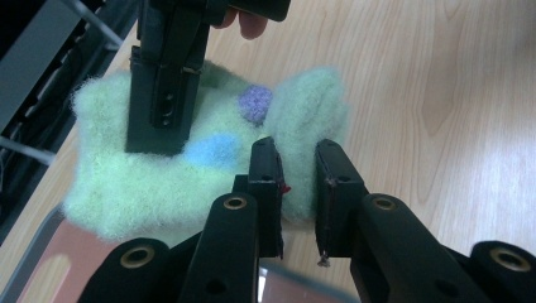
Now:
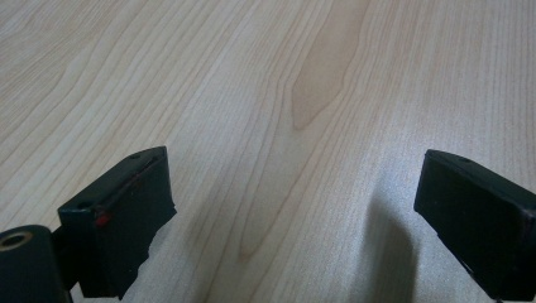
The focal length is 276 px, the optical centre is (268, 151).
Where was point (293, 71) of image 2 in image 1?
[420, 95]
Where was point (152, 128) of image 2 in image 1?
[349, 142]
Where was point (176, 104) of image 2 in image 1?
[357, 127]
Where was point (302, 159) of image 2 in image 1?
[441, 144]
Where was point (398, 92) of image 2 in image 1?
[493, 94]
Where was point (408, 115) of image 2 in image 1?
[503, 107]
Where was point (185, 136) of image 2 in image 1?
[369, 143]
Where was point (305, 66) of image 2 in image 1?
[427, 90]
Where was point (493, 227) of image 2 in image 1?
on the gripper
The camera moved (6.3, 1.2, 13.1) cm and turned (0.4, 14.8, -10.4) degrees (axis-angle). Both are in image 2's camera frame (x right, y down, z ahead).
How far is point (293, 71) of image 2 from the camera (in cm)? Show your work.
In image 1: (420, 95)
Lens distortion: small
Without the rotation = (420, 95) rotated by (-0.4, -14.8, 10.4) degrees = (344, 122)
Parallax in x = 344 − 293 = 51 px
Pixels from centre = 344 − 268 = 76 px
Depth = (focal length × move right − pixels from centre × move ahead) ÷ parallax = (276 × 6.3 − 76 × 13.1) ÷ 51 = (1738.8 − 995.6) ÷ 51 = 743.2 ÷ 51 = 14.6 cm
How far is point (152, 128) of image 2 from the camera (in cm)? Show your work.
In image 1: (349, 142)
Lens distortion: small
Without the rotation = (349, 142) rotated by (-0.4, -14.8, 10.4) degrees = (276, 152)
Parallax in x = 276 − 152 = 124 px
Pixels from centre = 276 − 268 = 8 px
Depth = (focal length × move right − pixels from centre × move ahead) ÷ parallax = (276 × 6.3 − 8 × 13.1) ÷ 124 = (1738.8 − 104.8) ÷ 124 = 1634 ÷ 124 = 13.2 cm
